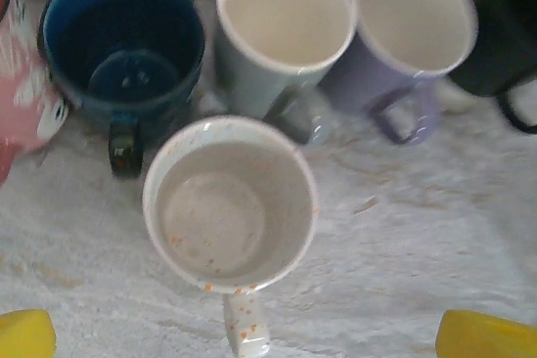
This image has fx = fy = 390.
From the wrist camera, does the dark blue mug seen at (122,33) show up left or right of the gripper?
Left
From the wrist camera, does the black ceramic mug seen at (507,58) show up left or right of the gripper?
Right
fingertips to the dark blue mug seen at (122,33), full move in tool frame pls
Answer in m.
0.085 m left, 0.054 m up, 0.216 m forward
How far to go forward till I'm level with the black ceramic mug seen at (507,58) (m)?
0.203 m
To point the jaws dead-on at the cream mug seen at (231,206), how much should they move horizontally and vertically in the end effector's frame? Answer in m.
0.010 m left, 0.065 m down
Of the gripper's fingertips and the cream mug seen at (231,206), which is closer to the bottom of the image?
The gripper's fingertips
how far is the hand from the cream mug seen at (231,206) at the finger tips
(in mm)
197 mm
